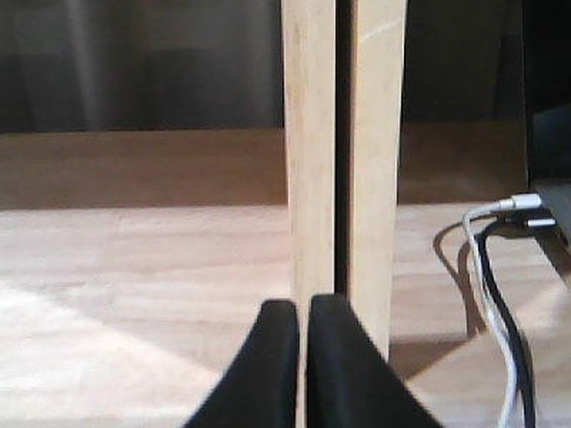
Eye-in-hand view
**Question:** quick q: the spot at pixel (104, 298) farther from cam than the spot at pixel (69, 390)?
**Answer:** Yes.

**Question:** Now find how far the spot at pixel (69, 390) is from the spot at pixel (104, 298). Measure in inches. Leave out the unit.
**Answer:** 2.6

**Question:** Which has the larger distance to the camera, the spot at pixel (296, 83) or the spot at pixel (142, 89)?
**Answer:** spot at pixel (142, 89)

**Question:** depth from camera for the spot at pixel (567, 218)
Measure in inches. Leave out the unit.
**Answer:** 16.6

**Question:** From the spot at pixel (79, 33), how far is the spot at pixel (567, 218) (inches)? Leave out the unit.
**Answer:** 17.0

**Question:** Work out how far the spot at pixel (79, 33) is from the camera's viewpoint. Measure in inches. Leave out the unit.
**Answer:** 24.4

